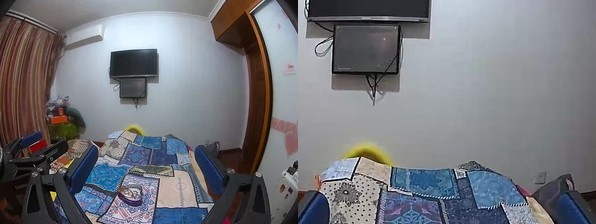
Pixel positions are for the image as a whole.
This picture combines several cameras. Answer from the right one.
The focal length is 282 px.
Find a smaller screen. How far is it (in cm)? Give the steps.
Location: (366, 49)
Edge pixels: (366, 24), (366, 78)
Span in the image = 78 - 24 = 54 px
Actual span ≈ 31.3 cm
Distance = focal length × actual span / span in the image = 282 × 31.3 / 54 = 163.5 cm
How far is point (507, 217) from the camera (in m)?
0.86
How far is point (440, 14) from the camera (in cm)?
165.9
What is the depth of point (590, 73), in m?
1.92
